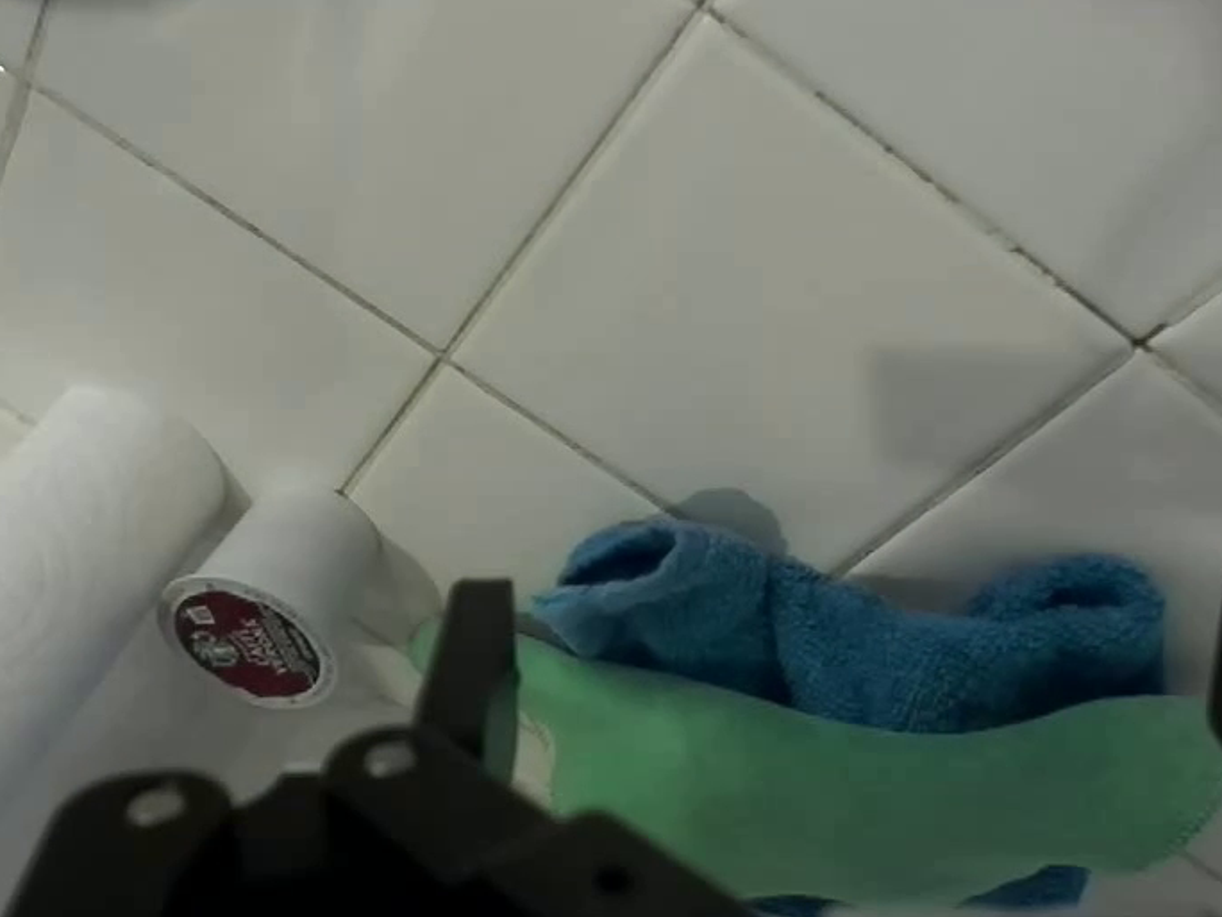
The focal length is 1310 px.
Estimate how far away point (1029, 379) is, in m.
0.277
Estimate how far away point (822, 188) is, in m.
0.260
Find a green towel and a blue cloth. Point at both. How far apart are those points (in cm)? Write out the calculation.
Green towel: pixel (799, 803), depth ≈ 30.1 cm
Blue cloth: pixel (670, 601), depth ≈ 31.2 cm
Gap in the image plane ≈ 5.4 cm
Depth gap = 31.2 - 30.1 = 1.1 cm
Total distance = √(gap in the image plane² + depth gap²) = √(5.4² + 1.1²) = 5.5 cm
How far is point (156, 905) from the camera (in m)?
0.095
